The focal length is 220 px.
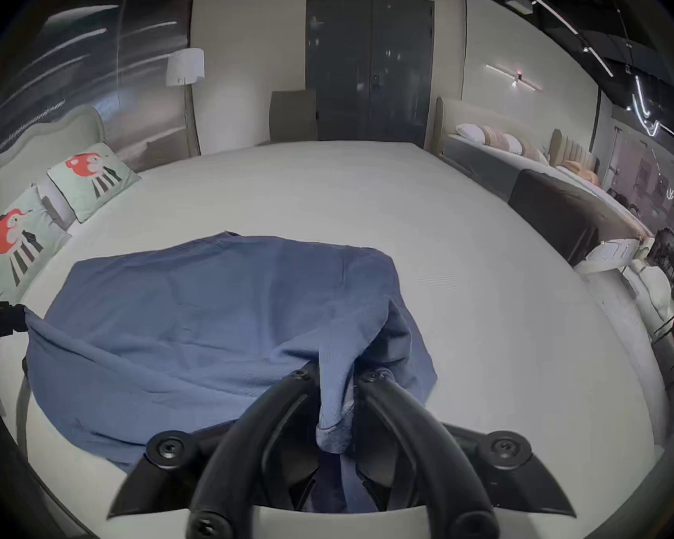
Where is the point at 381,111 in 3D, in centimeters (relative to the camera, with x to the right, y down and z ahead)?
(50.6, -182.2, 208.8)

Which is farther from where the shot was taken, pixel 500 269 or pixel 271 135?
pixel 271 135

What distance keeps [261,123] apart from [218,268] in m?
2.538

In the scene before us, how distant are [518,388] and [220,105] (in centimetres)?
295.8

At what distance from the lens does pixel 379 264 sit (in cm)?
23.9

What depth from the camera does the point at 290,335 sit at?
0.577 ft

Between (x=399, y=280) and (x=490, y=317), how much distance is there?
113mm

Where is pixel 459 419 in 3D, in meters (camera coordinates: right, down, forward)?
(0.094, 0.117, 0.128)

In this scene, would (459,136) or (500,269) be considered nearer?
(500,269)

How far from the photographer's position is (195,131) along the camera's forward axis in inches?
74.38

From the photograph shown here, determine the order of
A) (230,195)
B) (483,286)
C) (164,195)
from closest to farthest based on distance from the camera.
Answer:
(483,286) → (230,195) → (164,195)

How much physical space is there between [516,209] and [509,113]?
86.06 inches

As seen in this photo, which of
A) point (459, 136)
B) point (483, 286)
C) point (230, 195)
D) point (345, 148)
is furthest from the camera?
point (459, 136)

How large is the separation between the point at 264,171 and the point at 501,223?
2.024 feet

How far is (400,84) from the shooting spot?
1852 mm

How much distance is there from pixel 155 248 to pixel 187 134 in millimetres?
2478

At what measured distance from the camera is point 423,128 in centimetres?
221.5

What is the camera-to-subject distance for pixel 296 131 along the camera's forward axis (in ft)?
4.734

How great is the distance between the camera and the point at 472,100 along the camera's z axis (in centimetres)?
186.7

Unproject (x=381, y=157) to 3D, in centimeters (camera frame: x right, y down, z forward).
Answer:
(15.4, -39.0, 69.5)

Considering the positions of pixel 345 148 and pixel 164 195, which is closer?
pixel 164 195

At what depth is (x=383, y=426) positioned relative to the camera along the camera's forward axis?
2.57 inches

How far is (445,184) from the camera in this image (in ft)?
1.665
